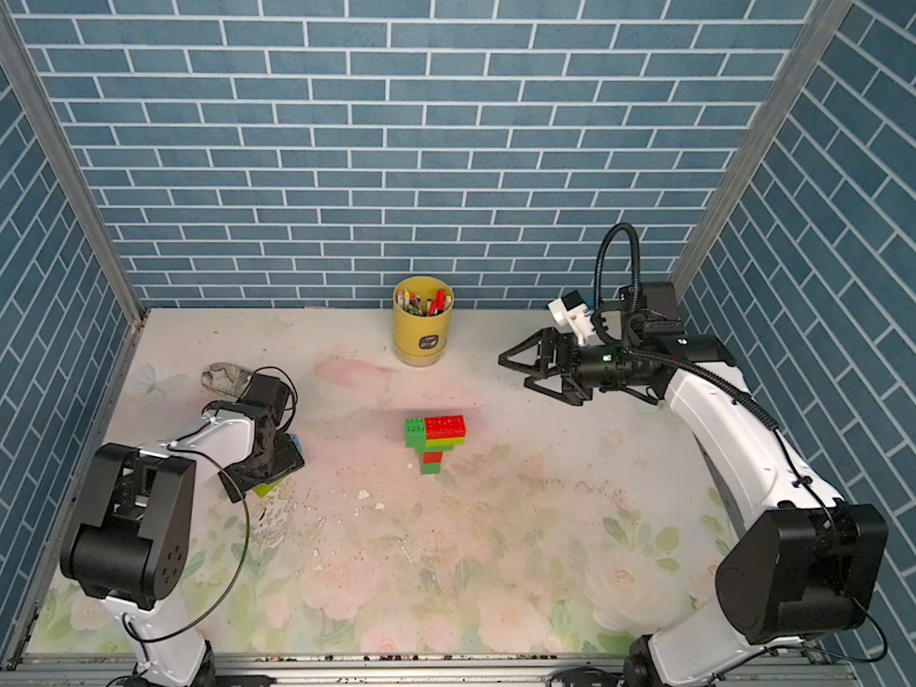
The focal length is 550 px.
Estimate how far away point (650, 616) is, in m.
0.837
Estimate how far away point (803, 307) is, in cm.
86.6
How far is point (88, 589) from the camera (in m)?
0.506
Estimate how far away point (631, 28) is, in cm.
82.7
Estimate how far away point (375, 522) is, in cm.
92.7
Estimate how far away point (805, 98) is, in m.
0.865
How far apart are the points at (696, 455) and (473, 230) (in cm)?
59.3
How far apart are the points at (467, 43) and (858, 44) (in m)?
0.540
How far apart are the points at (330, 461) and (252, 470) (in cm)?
20.2
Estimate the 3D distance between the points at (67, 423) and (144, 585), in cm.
64.3
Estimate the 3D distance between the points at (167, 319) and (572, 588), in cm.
96.5
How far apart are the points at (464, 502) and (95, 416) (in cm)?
74.9
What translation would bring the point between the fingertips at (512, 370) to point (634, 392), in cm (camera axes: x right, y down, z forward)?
12.0, 2.6, -12.5
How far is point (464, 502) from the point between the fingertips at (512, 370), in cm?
27.4
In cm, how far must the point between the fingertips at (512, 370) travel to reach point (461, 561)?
32.2
